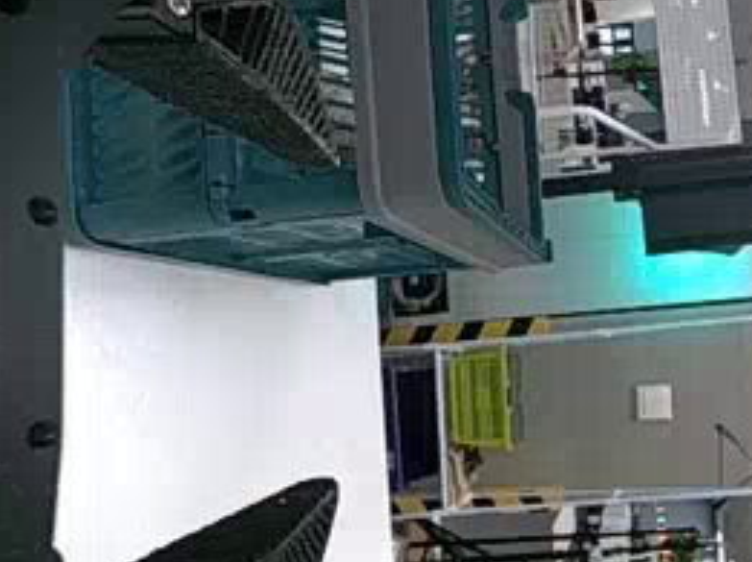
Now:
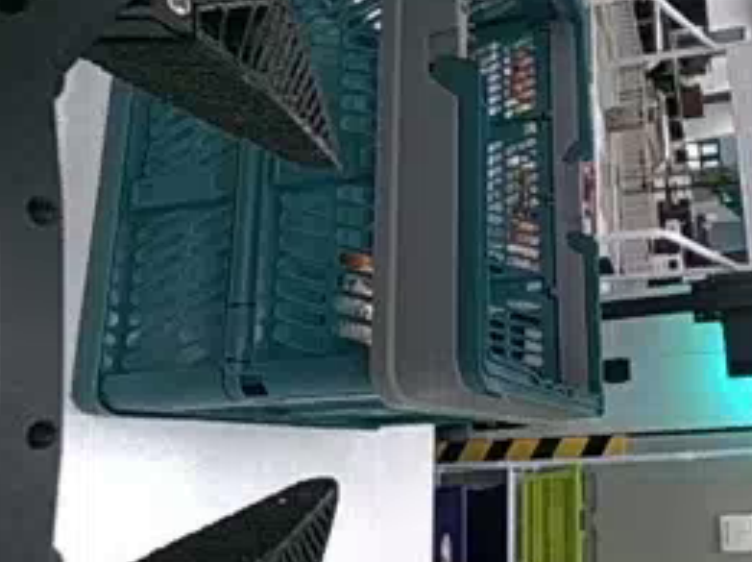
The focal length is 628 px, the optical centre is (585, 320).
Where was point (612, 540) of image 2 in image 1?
[537, 414]
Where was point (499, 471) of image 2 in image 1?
[426, 354]
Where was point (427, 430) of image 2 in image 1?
[371, 287]
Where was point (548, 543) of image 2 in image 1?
[477, 418]
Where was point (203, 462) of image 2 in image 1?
[175, 301]
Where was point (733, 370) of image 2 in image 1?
[651, 249]
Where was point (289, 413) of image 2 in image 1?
[252, 258]
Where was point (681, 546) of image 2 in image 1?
[602, 416]
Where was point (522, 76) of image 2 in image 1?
out of view
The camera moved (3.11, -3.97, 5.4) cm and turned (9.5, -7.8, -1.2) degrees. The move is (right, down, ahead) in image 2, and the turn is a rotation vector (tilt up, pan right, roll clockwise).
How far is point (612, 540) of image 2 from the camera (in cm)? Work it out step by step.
Match in image 1: (537, 414)
Lens distortion: small
With the camera's turn undone = (537, 414) rotated by (-9.5, 7.8, 1.2) degrees = (619, 524)
Disparity in y = 524 - 540 = -16 px
Pixels from centre = 524 - 320 = 204 px
Depth = (focal length · move down - pixels from centre · move ahead) / disparity = (628 · (-3.97) - 204 · 5.4) / (-16) = (-2493.16 - 1101.6) / (-16) = -3594.76 / (-16) = 224.7 cm
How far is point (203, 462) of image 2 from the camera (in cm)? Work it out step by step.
Match in image 1: (175, 301)
Lens distortion: small
With the camera's turn undone = (175, 301) rotated by (-9.5, 7.8, 1.2) degrees = (285, 396)
Disparity in x = 285 - 203 = 82 px
Pixels from centre = 285 - 585 = -300 px
Depth = (focal length · move right - pixels from centre · move ahead) / disparity = (628 · 3.11 - (-300) · 5.4) / 82 = (1953.08 - (-1620)) / 82 = 3573.08 / 82 = 43.6 cm
